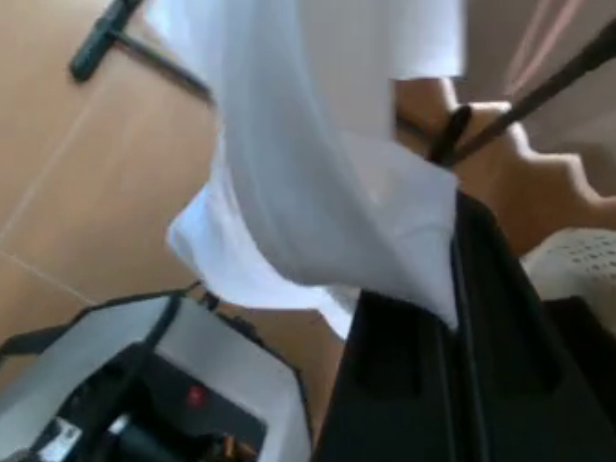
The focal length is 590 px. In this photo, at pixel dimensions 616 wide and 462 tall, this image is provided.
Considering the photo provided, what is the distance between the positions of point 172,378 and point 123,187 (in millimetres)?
465

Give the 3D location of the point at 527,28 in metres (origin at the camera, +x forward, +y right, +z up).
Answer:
(0.969, 0.372, 0.345)

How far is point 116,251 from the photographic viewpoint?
4.269 feet

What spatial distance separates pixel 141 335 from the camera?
3.375 feet

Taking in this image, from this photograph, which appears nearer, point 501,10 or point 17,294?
point 501,10

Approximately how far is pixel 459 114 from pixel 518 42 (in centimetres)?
33.3

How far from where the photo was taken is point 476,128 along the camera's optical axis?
133.6 centimetres

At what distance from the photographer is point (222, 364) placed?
105.5cm

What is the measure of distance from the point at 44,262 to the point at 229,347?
18.70 inches

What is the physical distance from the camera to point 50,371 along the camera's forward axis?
0.99m

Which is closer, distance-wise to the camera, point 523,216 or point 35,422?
point 35,422

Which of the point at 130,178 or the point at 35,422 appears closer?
the point at 35,422

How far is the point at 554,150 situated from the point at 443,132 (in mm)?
263

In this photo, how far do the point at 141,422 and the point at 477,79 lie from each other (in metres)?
0.93

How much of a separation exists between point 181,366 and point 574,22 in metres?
0.85

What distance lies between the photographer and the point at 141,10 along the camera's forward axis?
4.430 ft

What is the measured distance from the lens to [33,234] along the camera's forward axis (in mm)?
1290

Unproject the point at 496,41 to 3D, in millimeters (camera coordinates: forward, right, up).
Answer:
(1069, 349, 354)

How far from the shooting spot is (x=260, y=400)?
3.465 ft

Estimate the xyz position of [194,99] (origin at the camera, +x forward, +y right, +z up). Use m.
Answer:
(1.341, -0.241, 0.287)

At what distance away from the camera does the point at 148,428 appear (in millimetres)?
1065
